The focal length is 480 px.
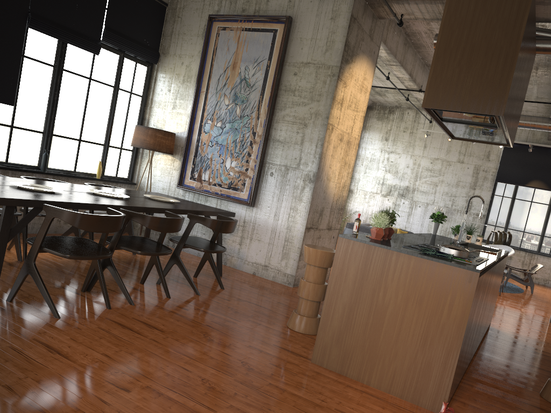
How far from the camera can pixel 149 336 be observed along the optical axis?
4.36 m

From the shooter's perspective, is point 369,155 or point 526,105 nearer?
point 526,105

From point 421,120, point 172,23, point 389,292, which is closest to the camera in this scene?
point 389,292

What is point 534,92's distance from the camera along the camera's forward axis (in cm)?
1272

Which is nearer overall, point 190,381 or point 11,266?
point 190,381

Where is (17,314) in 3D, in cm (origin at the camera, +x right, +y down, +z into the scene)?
(-229, 82, 423)

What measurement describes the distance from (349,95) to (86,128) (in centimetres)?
447

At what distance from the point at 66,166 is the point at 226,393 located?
19.1ft

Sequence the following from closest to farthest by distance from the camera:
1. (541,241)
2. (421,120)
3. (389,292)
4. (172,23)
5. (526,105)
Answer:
(389,292), (172,23), (526,105), (541,241), (421,120)

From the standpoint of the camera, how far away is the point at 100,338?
409 cm

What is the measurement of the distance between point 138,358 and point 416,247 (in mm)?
2785

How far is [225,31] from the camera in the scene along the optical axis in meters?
8.25

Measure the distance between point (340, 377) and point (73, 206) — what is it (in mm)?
3075

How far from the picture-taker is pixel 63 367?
346 cm

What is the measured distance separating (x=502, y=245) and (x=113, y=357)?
1431 centimetres

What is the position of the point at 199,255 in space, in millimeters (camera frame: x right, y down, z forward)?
(-1356, 593, 8497)

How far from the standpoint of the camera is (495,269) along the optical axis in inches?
222

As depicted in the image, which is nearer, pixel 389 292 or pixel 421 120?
pixel 389 292

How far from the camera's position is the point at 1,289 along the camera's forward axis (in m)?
4.79

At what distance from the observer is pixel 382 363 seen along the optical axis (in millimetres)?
4218

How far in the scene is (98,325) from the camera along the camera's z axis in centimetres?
436

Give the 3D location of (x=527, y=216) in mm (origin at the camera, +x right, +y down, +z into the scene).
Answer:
(8441, -182, 16003)

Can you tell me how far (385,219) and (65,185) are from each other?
4073mm
